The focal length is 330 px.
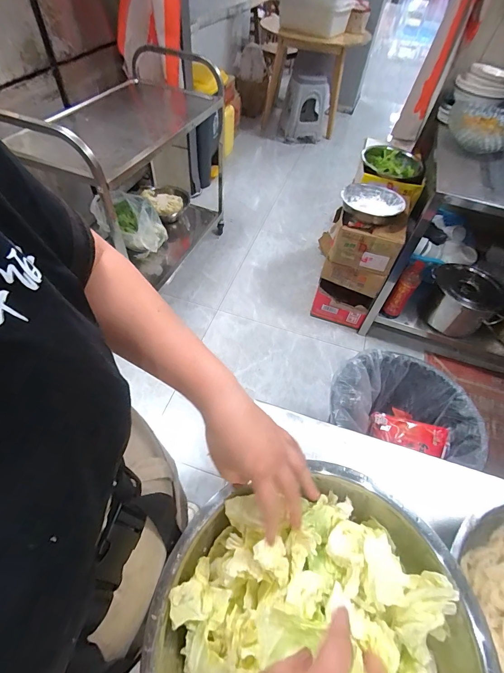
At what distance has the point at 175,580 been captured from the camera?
34.4cm

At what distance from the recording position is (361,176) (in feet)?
5.085

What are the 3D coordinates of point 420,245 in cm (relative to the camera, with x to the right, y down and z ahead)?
(81.5, -44.0, 157.5)

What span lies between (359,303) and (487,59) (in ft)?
3.742

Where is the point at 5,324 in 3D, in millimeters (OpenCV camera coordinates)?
(-134, -7, 177)

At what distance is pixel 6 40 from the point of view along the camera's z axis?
1275 mm

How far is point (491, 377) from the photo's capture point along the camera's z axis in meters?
1.643

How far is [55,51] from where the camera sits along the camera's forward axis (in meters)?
1.404

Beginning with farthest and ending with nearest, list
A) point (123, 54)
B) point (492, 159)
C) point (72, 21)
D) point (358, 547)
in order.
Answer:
point (123, 54) > point (72, 21) > point (492, 159) > point (358, 547)

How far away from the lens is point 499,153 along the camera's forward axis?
131.0 cm

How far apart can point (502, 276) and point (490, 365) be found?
0.437 meters

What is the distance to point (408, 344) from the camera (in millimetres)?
1786

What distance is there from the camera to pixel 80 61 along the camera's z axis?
1.575 metres

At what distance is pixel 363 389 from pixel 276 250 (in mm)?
1294

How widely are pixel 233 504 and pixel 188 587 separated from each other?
0.092 meters

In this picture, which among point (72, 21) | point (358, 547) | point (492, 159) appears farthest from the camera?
point (72, 21)

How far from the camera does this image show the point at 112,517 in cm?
26.3

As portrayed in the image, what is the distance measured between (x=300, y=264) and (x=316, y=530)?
1784 mm

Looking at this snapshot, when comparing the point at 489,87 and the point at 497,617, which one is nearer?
the point at 497,617

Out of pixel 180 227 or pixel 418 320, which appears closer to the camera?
pixel 418 320

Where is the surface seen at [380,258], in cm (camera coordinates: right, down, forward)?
(52.8, -31.8, 133.9)

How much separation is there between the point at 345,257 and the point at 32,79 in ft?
4.923

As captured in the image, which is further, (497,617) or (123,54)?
(123,54)
